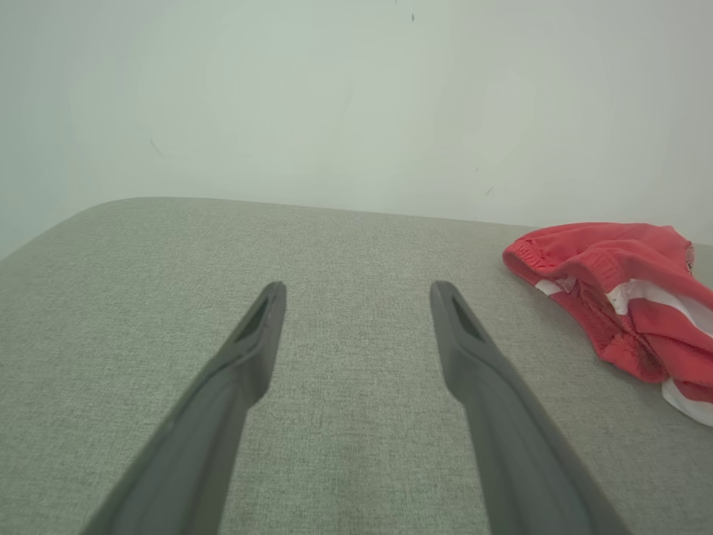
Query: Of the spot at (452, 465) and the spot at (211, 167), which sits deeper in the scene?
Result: The spot at (211, 167)
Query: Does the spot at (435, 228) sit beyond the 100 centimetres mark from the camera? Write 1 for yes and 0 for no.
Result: 0
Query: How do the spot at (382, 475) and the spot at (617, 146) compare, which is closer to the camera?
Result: The spot at (382, 475)
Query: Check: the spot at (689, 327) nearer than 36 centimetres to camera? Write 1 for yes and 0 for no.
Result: 1
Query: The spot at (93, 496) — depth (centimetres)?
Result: 16.2 centimetres
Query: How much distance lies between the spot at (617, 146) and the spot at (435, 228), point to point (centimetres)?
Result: 43.4 centimetres
